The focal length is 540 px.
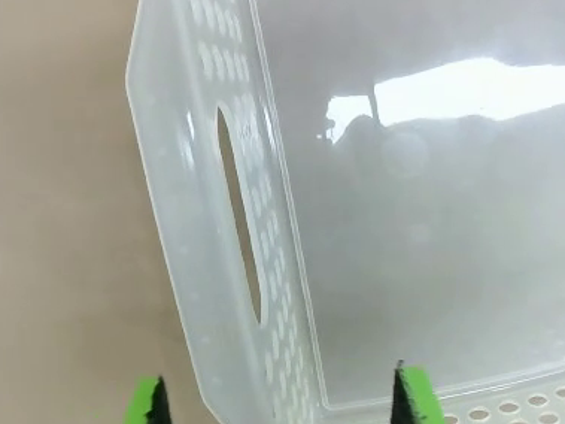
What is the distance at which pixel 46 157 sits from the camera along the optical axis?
179mm

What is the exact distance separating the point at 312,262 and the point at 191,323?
0.08 m

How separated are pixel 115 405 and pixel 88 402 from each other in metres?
0.01

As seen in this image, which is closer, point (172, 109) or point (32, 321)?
point (172, 109)

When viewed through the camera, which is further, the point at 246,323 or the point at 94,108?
the point at 94,108

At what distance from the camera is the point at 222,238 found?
0.367 ft

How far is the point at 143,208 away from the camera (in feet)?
0.59

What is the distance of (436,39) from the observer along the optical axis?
0.537 ft

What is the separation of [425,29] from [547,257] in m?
0.09

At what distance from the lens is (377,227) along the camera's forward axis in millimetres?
179

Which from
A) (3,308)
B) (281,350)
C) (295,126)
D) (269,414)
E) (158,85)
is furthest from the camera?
(3,308)

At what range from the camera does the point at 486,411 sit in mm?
183

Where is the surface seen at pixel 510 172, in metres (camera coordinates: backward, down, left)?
(-0.172, -0.014, -0.077)

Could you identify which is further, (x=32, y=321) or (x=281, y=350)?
(x=32, y=321)

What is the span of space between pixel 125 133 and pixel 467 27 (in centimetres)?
11.8

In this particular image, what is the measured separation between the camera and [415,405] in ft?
0.38

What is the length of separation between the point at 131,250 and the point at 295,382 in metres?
0.07

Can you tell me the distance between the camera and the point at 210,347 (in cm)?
11.2

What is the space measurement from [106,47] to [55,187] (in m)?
0.05

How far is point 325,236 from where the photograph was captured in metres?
0.18

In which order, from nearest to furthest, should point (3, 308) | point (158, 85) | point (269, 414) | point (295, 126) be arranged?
point (158, 85)
point (269, 414)
point (295, 126)
point (3, 308)

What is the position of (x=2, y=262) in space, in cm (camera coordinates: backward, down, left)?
(-18.9, 1.9, 10.8)

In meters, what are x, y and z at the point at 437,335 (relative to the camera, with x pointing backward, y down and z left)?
(-0.187, 0.044, -0.056)
